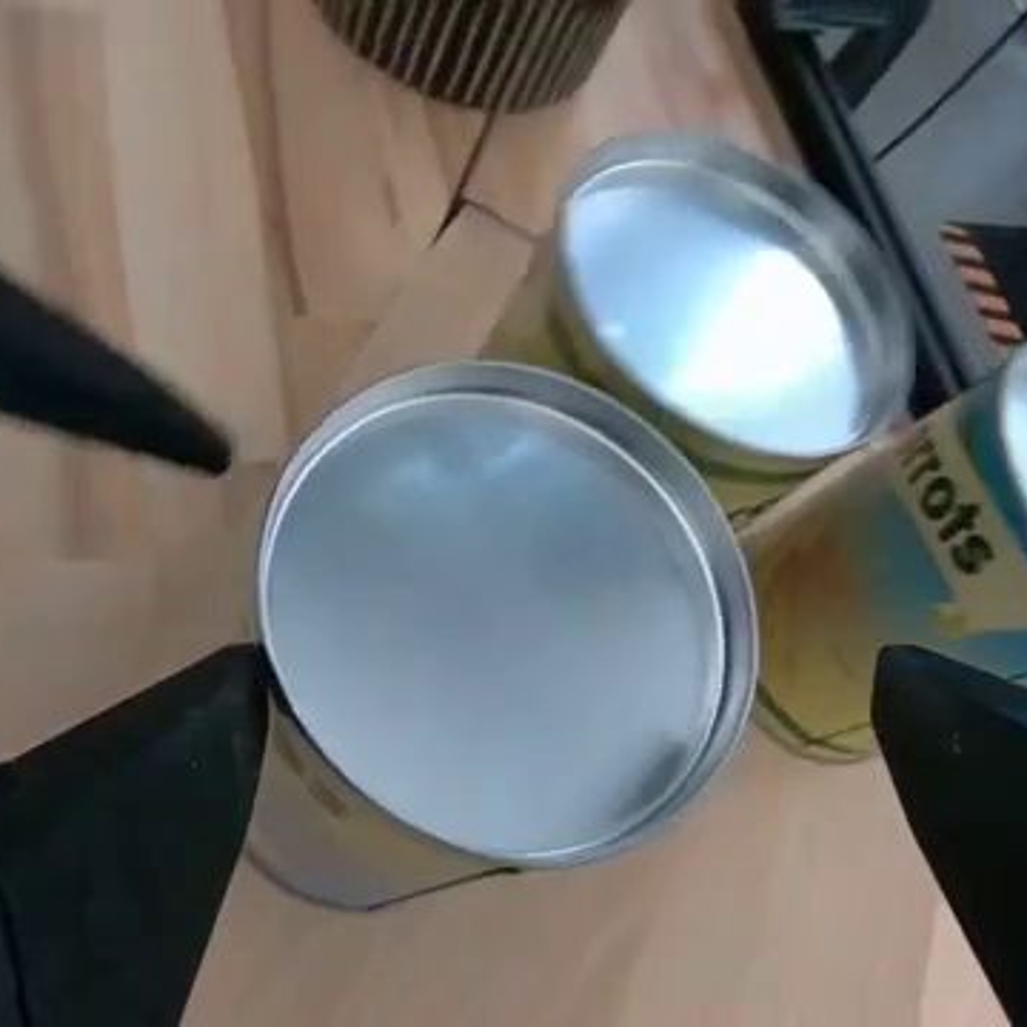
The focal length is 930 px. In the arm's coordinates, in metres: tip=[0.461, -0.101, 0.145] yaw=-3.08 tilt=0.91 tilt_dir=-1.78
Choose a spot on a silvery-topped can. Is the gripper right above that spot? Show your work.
Silvery-topped can: at (711, 300)
Where the gripper would land: (573, 687)
Error right in the picture ≈ 0.025 m
Error up in the picture ≈ 0.067 m
Picture right, in the arm's axes = (cos(yaw), sin(yaw)) = (cos(-3.08), sin(-3.08)) = (-0.998, -0.062)
Picture up, in the arm's axes = (-sin(yaw), cos(yaw)) = (0.062, -0.998)
Move = error right × picture right + error up × picture up = 0.025 × (-0.998, -0.062) + 0.067 × (0.062, -0.998) = (-0.021, -0.068) m
Goal = tip + move = (0.461, -0.101) + (-0.021, -0.068) = (0.440, -0.169) m
Distance to move = √((-0.021)² + (-0.068)²) = 0.071 m
Lined up (within 0.02 m)? 0.071 ≥ 0.02, so no
